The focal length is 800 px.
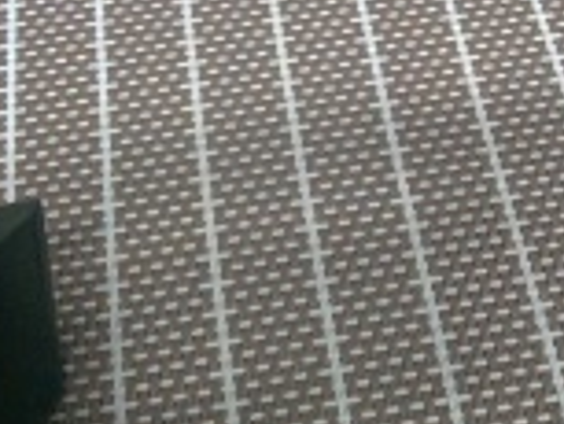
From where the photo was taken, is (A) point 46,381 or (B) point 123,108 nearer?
(A) point 46,381

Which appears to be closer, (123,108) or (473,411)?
(473,411)

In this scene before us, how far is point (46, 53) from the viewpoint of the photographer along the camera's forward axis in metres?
0.12

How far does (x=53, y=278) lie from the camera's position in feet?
0.34

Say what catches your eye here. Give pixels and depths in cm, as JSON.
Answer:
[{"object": "woven mat", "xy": [422, 189], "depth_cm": 10.5}]

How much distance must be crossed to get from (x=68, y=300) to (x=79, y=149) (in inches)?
0.85

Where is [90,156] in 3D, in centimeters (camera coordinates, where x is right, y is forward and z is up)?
(-2.5, 11.2, 0.7)

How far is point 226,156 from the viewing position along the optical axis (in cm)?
11.0

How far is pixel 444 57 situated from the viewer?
0.11m

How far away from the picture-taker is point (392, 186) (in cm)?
10.5

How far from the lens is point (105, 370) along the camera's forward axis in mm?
98

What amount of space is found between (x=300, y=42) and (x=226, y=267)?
3.6 cm

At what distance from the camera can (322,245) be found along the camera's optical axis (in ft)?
0.34

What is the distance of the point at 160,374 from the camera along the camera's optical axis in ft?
0.32

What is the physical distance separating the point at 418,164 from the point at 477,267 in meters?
0.02

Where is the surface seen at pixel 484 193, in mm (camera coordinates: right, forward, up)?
(27, 103, 2)

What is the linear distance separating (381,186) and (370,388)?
2.7 cm
